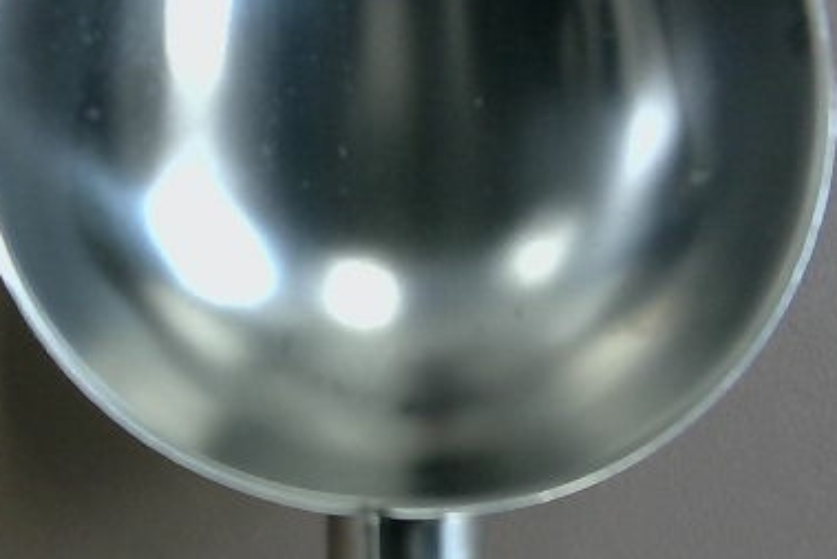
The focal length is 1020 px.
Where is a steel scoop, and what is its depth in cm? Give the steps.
Pixel: (398, 91)
Edge pixels: (14, 296), (789, 296)
Apparent size = 789 − 14 = 775 px
Actual size ≈ 9.5 cm
Depth = focal length × actual size ÷ apparent size = 1020 × 9.5 ÷ 775 = 12.5 cm
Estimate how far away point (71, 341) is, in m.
0.121
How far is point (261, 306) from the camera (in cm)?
13.2
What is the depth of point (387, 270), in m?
0.134
